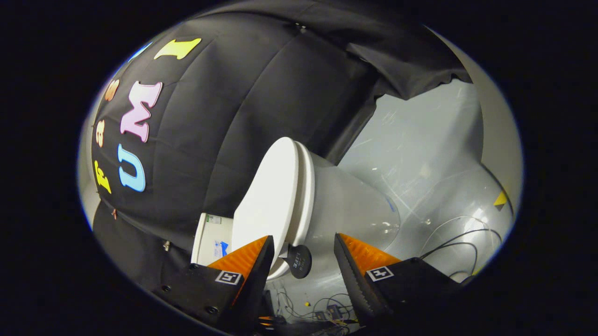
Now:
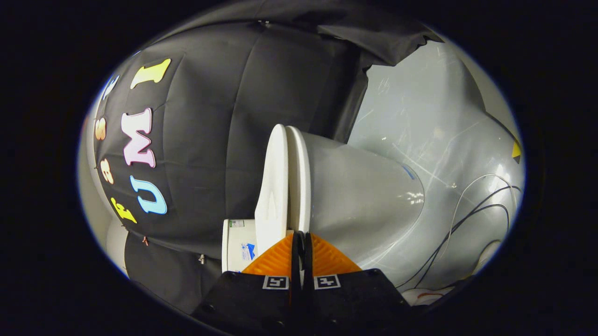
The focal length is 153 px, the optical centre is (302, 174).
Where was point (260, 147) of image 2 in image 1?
[255, 150]
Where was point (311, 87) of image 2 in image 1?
[321, 103]
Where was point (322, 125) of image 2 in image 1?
[319, 143]
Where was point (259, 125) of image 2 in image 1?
[258, 128]
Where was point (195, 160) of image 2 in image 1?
[188, 147]
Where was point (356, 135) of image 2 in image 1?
[348, 160]
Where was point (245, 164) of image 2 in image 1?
[234, 162]
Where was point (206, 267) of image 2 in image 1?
[170, 255]
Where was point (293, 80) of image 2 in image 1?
[307, 92]
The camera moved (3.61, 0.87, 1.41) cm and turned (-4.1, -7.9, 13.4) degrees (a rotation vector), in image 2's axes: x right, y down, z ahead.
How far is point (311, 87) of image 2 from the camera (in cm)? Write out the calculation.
In image 1: (321, 103)
Lens distortion: too large to triangulate
Estimated depth ≈ 57.7 cm
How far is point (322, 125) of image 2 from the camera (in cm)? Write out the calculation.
In image 1: (319, 143)
Lens distortion: too large to triangulate
Estimated depth ≈ 69.1 cm
